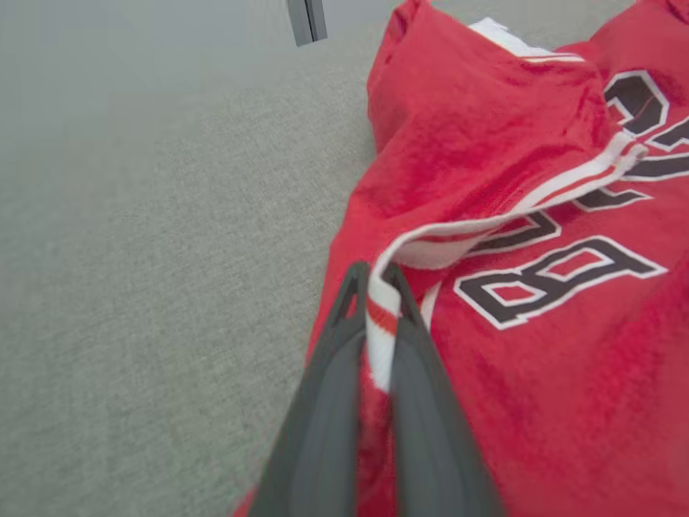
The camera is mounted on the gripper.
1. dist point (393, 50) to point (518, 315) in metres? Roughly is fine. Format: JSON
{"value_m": 0.14}
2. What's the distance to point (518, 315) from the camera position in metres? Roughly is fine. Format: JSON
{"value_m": 0.12}
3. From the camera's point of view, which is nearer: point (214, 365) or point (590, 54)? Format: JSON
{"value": "point (214, 365)"}
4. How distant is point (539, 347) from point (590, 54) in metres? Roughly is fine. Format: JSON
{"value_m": 0.19}
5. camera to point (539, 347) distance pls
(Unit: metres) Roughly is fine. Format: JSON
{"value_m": 0.11}
